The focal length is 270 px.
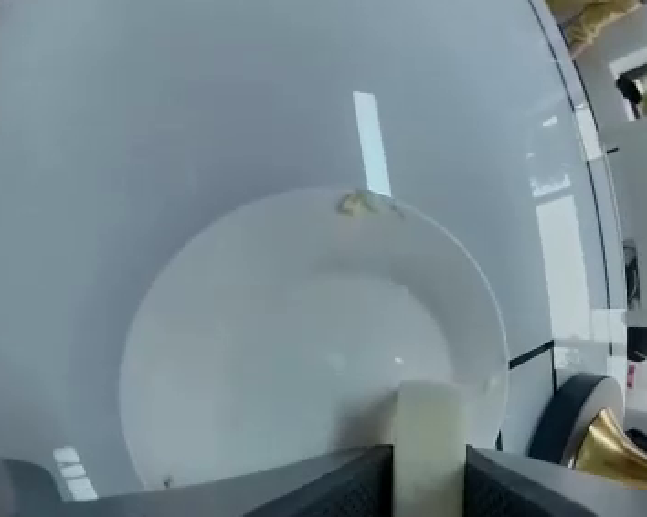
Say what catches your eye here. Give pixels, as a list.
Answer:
- round white plate (264, 338)

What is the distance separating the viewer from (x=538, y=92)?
16.9 centimetres

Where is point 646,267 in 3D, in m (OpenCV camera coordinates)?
(0.501, -0.014, 0.250)

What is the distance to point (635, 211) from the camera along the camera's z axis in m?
0.271

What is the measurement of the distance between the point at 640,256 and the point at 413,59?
480 mm

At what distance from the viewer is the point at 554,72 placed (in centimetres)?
18.7

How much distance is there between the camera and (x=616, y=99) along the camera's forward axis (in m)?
1.378

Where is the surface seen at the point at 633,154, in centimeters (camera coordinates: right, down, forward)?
(47.9, -21.2, 27.0)

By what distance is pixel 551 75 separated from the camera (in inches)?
7.20

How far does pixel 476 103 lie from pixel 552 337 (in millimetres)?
159

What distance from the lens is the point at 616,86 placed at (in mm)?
1355

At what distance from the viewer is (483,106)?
143 mm

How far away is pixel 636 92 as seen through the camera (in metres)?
1.248
